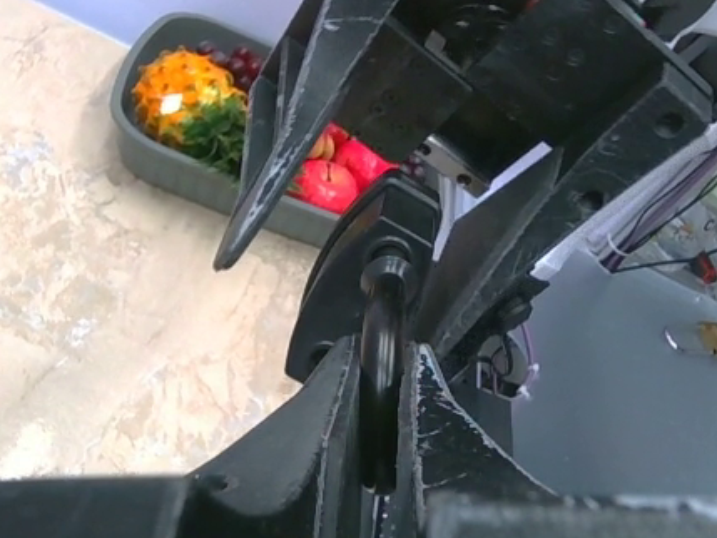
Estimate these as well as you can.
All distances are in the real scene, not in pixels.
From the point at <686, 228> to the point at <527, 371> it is 42.8 centimeters.
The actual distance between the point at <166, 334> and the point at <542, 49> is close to 43.5 centimeters.
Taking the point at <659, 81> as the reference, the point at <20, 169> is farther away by 42.0 centimeters.
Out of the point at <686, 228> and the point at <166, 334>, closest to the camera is the point at <166, 334>.
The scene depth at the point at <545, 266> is 54.9 centimeters.
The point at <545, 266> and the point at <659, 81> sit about 38.8 centimeters from each other.
